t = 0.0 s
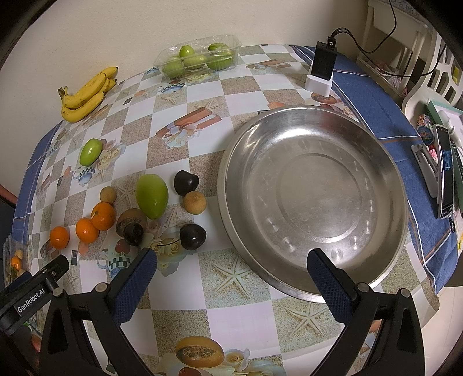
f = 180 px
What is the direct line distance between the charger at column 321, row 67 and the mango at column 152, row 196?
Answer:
Roughly 33.1 centimetres
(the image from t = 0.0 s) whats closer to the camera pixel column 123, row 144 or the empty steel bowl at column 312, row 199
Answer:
The empty steel bowl at column 312, row 199
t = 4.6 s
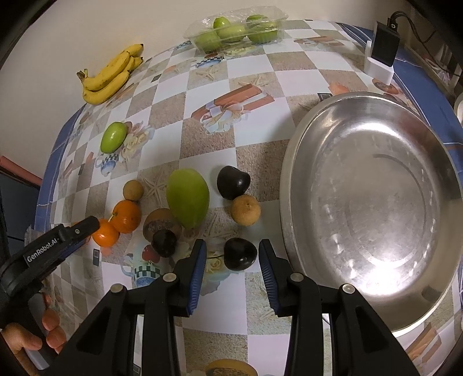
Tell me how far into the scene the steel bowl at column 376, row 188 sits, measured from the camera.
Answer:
Roughly 12.8 centimetres
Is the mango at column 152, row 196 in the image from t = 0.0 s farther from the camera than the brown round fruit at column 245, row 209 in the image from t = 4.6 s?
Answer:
Yes
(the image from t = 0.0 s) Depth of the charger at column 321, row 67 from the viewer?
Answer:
Roughly 21.5 centimetres
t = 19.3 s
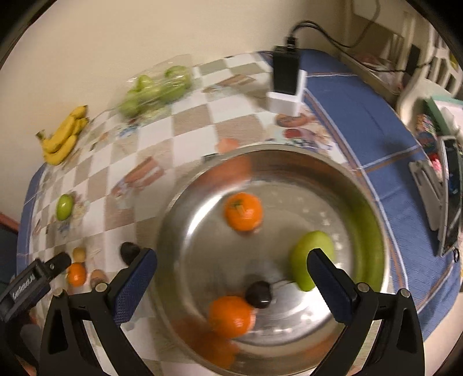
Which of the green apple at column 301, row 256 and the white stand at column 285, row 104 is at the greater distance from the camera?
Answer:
The white stand
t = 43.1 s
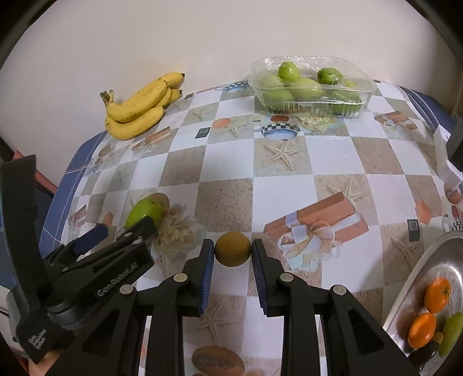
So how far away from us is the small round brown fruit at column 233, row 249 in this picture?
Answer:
Roughly 11.6 centimetres
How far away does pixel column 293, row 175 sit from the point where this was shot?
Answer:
Roughly 18.3 centimetres
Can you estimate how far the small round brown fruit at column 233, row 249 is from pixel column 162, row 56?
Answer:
Roughly 40.7 centimetres
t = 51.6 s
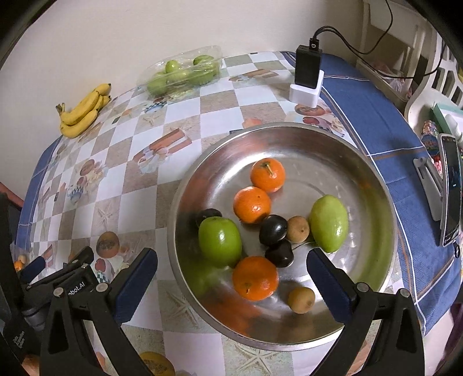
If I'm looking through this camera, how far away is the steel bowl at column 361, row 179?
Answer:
Roughly 16.3 centimetres
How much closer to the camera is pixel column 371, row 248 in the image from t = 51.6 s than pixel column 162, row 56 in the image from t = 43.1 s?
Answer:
13.5 centimetres
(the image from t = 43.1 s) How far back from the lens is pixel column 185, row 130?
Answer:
Roughly 27.9 centimetres
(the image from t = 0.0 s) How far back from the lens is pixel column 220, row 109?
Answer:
Roughly 25.6 centimetres
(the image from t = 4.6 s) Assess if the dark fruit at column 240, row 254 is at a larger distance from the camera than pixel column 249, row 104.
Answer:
No
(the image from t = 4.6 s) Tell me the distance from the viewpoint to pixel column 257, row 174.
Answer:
Roughly 16.5 centimetres
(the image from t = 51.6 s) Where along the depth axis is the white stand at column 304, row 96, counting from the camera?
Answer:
Roughly 23.4 centimetres
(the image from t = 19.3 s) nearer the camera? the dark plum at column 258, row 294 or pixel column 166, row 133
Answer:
The dark plum at column 258, row 294
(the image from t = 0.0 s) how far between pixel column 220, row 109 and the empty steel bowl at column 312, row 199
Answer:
Roughly 19.3 centimetres
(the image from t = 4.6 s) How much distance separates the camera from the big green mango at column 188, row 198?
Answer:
Roughly 14.0 centimetres
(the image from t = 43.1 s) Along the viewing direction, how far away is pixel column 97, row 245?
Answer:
Roughly 22.3 centimetres
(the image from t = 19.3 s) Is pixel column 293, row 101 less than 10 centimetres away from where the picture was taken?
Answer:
No
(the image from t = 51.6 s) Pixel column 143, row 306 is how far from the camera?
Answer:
Roughly 16.1 centimetres
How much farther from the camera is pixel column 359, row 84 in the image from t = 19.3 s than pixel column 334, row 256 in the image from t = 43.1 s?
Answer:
11.5 centimetres
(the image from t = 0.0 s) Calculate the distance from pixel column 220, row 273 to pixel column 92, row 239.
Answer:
Roughly 17.9 centimetres
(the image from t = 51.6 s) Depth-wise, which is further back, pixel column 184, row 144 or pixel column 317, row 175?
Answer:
Pixel column 184, row 144
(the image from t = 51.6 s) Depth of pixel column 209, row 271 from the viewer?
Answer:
Roughly 16.4 centimetres
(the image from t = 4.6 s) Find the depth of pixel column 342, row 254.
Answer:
Roughly 12.5 centimetres
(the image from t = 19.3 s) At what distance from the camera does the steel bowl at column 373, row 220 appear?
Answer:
Roughly 13.0 centimetres
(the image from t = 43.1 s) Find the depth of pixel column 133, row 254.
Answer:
Roughly 10.2 centimetres
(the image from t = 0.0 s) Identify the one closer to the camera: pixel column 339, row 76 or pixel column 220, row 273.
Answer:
Pixel column 220, row 273
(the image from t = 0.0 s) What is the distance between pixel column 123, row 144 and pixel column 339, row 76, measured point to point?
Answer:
Roughly 48.5 centimetres
